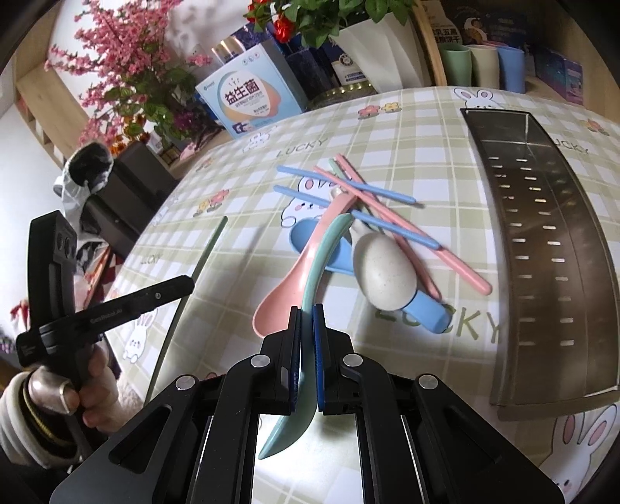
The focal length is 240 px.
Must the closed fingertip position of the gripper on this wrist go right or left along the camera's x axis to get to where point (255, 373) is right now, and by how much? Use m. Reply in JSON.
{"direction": "left", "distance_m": 0.017}

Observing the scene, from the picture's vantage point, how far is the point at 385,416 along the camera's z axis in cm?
5.0

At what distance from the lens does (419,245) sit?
0.170 metres

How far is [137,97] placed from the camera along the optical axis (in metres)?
0.636

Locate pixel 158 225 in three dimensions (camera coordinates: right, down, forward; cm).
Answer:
(-34.5, -7.4, 48.2)

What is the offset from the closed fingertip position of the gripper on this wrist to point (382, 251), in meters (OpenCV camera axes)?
(0.048, -0.040, 0.021)

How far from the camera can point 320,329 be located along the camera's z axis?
9.5 centimetres

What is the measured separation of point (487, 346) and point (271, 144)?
0.462 m

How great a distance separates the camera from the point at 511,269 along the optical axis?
0.090 meters

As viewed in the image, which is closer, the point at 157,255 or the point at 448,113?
the point at 448,113

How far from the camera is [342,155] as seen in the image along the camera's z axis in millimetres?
288

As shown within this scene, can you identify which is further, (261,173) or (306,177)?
(261,173)

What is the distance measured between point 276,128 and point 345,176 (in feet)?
1.069

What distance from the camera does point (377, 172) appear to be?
0.243 meters

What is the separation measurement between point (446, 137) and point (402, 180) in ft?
0.329

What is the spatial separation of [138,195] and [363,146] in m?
0.765

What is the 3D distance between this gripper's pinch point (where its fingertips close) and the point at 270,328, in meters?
0.052

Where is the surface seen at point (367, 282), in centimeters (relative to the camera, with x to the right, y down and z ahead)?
(3.9, 1.5, 14.7)

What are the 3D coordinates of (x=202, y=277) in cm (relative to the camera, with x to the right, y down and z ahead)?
(-12.5, 2.4, 27.2)

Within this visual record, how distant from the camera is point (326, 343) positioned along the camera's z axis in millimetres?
86

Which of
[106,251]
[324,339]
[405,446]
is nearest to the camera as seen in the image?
[405,446]

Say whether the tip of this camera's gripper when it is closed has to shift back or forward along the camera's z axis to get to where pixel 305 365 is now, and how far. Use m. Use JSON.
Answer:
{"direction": "back", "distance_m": 0.027}

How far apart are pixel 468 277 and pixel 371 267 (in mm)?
69

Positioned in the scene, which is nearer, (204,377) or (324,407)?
(324,407)

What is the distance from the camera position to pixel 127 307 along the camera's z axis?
0.440ft

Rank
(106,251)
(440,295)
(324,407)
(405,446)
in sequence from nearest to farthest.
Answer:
(405,446), (324,407), (440,295), (106,251)

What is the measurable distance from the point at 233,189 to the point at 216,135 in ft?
2.413
